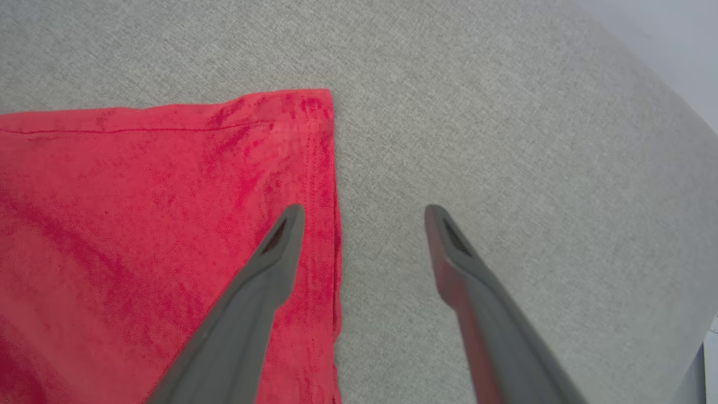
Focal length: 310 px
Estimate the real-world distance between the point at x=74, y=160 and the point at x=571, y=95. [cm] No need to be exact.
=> 34 cm
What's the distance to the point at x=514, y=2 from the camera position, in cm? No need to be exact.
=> 22 cm
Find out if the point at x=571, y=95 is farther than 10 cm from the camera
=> yes
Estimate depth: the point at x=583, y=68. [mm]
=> 229 mm
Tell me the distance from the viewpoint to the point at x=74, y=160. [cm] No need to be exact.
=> 17 cm
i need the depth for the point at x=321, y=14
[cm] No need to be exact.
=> 19 cm
